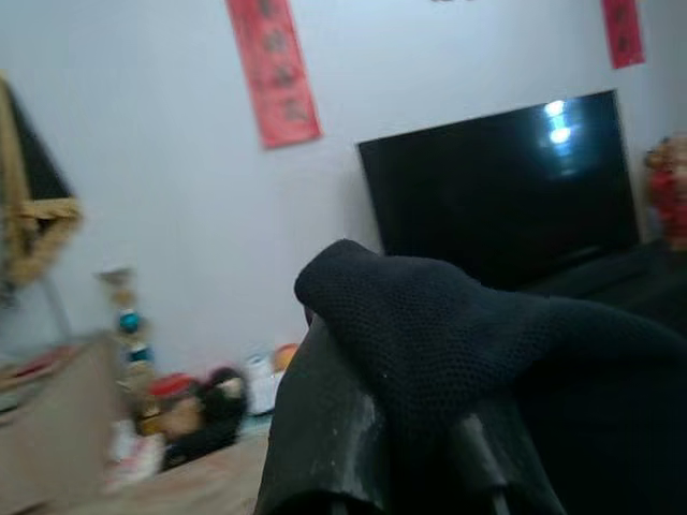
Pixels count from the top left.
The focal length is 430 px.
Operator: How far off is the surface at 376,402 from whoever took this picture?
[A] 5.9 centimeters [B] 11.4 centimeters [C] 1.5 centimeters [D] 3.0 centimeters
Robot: A
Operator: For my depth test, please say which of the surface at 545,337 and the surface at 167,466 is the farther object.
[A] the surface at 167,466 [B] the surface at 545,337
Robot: A
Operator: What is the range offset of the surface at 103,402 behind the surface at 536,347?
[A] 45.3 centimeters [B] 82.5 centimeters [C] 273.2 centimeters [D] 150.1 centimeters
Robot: B
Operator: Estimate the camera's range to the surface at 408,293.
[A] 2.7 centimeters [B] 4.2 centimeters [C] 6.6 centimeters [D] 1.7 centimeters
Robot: C
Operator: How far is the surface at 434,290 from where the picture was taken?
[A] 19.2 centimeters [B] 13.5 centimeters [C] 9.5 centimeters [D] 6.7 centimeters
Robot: D
